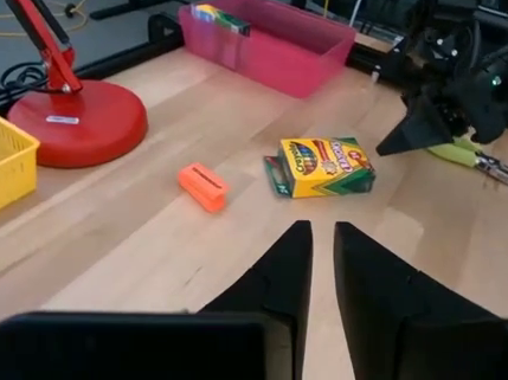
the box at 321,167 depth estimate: 429 mm.
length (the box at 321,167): 121 mm.
